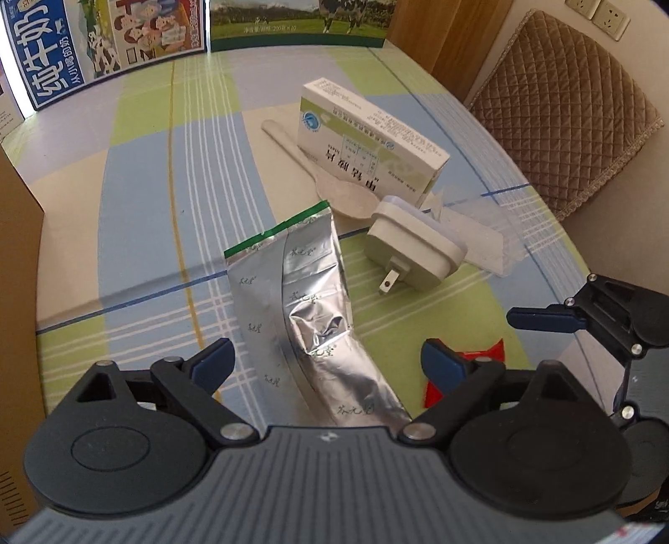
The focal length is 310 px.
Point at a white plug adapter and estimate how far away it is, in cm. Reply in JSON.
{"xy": [417, 250], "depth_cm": 17.9}
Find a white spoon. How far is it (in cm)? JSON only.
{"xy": [349, 199], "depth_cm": 24.4}
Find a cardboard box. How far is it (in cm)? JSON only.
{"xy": [349, 137], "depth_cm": 21.8}
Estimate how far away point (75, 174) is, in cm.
22.3
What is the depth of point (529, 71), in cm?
54.6
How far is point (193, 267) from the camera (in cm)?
20.6
